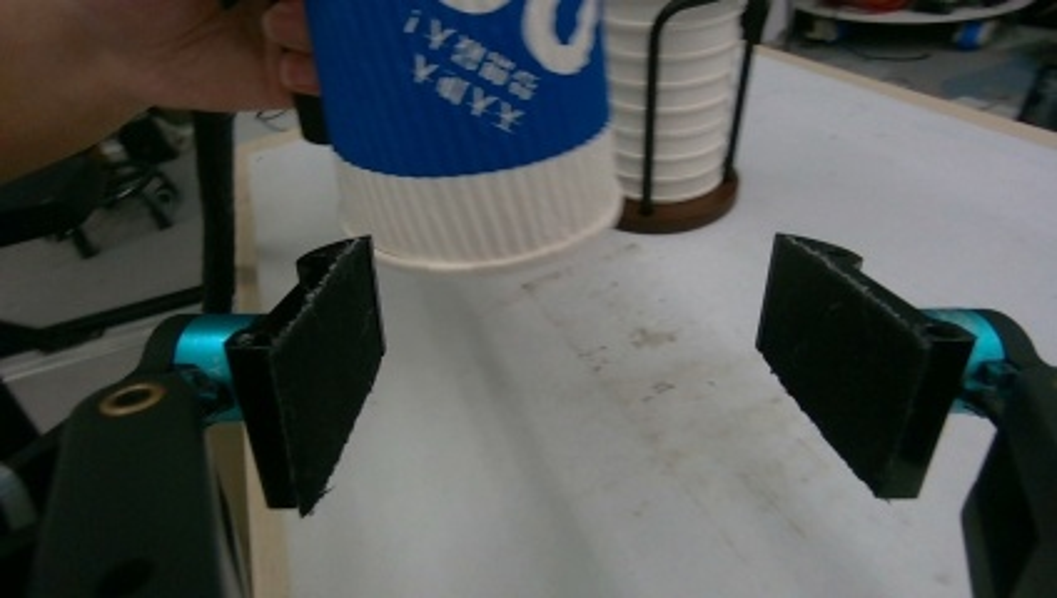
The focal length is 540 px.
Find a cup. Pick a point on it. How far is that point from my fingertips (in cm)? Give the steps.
Where the fingertips would meet: at (571, 339), depth ≈ 11.2 cm
Cup: at (459, 113), depth ≈ 10.7 cm
Forward = object depth - fingertip depth = 10.7 - 11.2 = -0.5 cm
Right of the fingertips ≈ -2.2 cm
Down from the fingertips ≈ -4.5 cm
Distance = √(forward² + right² + down²) = √((-0.5)² + (-2.2)² + (-4.5)²) = 5.0 cm
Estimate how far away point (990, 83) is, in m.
2.02
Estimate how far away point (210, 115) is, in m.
0.24
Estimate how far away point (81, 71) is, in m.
0.20
